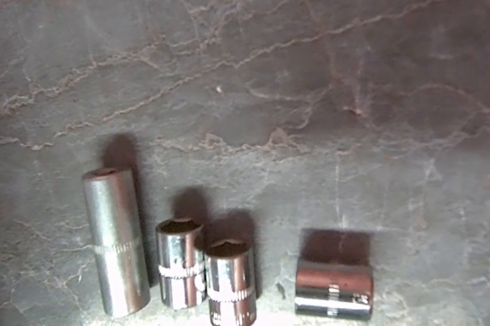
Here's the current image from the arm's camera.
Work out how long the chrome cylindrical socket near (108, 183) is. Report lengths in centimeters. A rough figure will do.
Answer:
approximately 5 centimetres
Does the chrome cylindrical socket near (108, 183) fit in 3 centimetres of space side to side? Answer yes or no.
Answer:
yes
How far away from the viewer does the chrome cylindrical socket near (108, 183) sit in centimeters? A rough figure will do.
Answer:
approximately 15 centimetres
